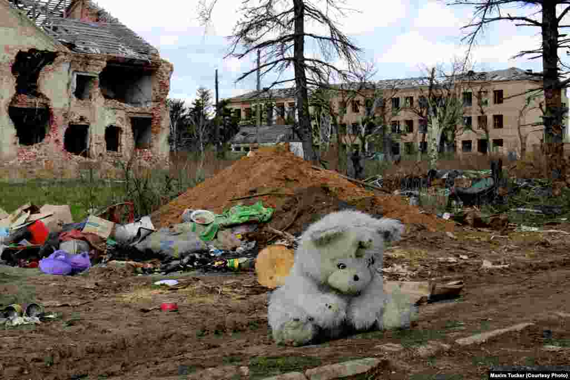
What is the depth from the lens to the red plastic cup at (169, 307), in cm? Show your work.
Edge pixels: (159, 306), (177, 306)
Real size across the line of sight ~ 16.5 cm
Size in pixels = 177 - 159 = 18 px
Focal length ~ 690 px
Distance = focal length * real size / size in pixels = 690 * 16.5 / 18 = 632.5 cm
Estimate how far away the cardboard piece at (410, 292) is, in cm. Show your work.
Edge pixels: (384, 286), (432, 287)
Real size across the line of sight ~ 40.7 cm
Size in pixels = sqrt((432 - 384)**2 + (287 - 286)**2) = 48 px
Distance = focal length * real size / size in pixels = 690 * 40.7 / 48 = 585.1 cm
